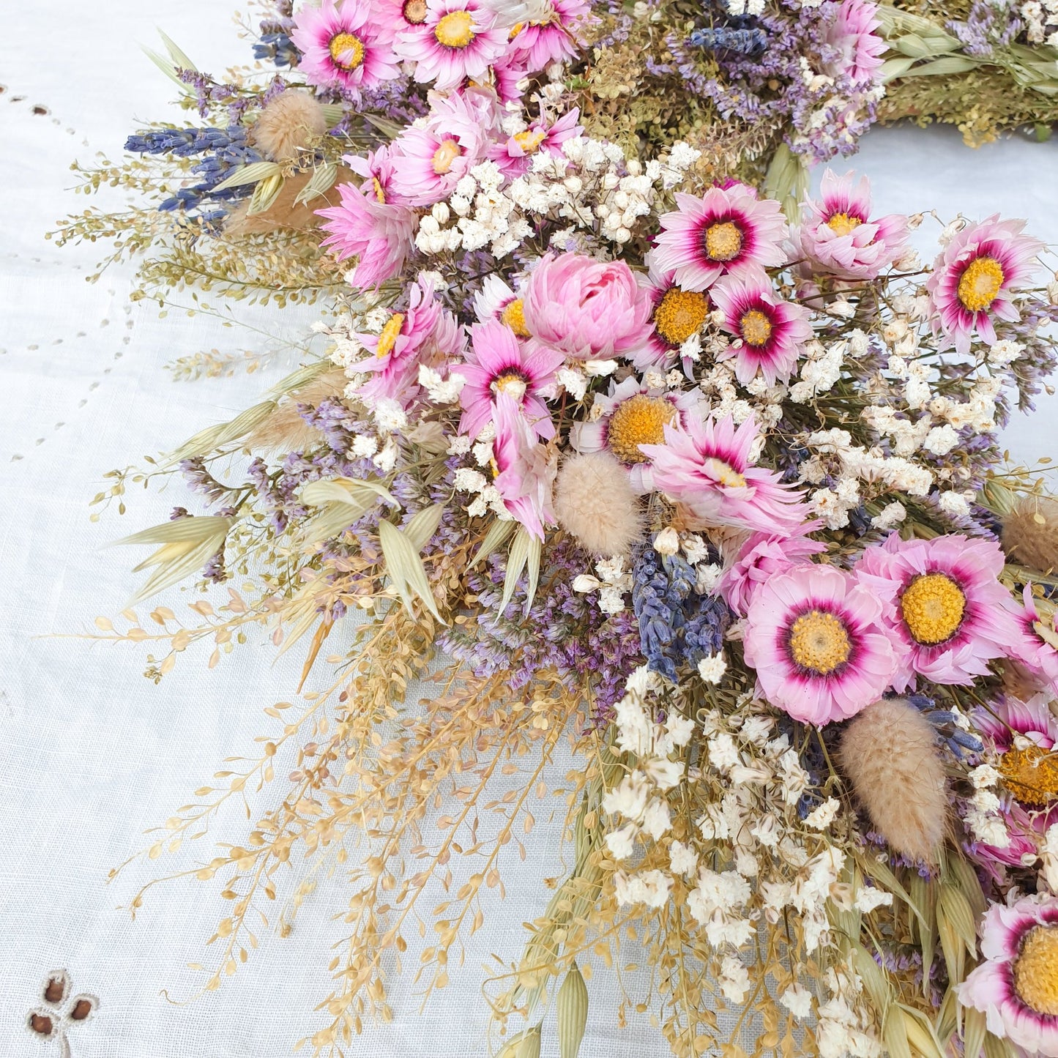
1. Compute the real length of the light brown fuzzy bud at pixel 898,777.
4.3 cm
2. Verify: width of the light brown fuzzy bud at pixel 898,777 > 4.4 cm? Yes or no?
no
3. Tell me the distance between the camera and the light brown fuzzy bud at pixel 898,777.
27.9 cm
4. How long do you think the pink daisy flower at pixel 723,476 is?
4.6 cm
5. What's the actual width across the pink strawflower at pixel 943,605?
4.6 cm
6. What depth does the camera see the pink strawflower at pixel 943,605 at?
29.8 cm
